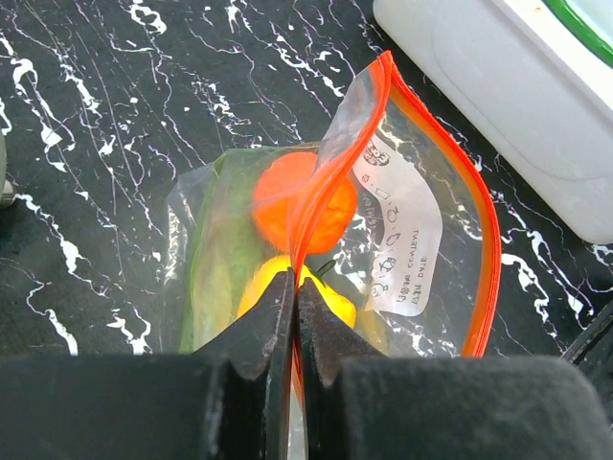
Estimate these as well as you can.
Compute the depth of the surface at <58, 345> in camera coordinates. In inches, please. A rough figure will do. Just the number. 12
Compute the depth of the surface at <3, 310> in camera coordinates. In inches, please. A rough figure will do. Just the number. 12
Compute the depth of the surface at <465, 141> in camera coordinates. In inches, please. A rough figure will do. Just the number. 18
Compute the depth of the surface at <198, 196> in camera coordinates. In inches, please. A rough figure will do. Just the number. 15
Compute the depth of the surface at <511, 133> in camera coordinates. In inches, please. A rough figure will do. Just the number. 16
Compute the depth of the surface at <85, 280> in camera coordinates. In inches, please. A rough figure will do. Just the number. 13
